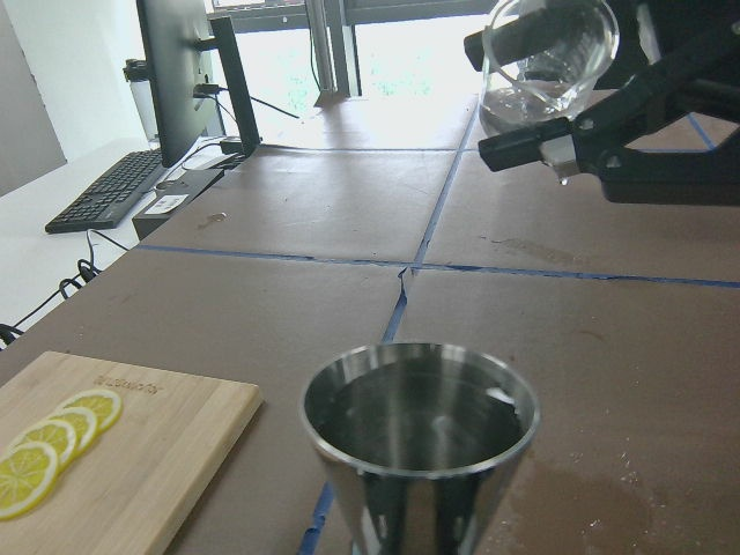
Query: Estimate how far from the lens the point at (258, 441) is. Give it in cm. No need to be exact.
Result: It's about 43 cm away.
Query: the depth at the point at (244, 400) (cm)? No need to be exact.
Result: Roughly 44 cm.
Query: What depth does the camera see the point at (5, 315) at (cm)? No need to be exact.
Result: The camera is 82 cm from the point at (5, 315).
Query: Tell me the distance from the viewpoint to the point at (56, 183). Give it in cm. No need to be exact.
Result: I'd say 132 cm.
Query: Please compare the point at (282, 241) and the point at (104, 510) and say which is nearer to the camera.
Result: The point at (104, 510), by the look of it.
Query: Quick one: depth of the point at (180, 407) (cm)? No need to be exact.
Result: 44 cm or so.
